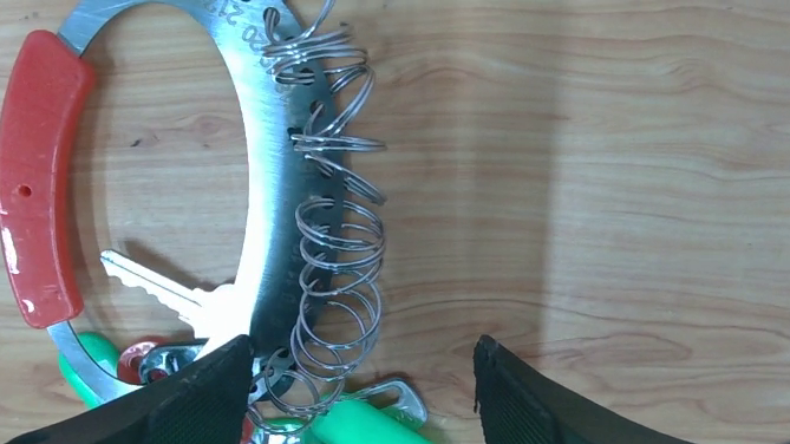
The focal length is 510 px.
> In top-left-origin pixel coordinates, is the y of the green-capped key @ (357, 430) minus the y of the coil positive or negative?
Positive.
> Sweeping a ruler's edge bottom-to-top across the picture, which object does it meet first, the green-capped key @ (357, 430) or the coil?
The green-capped key.
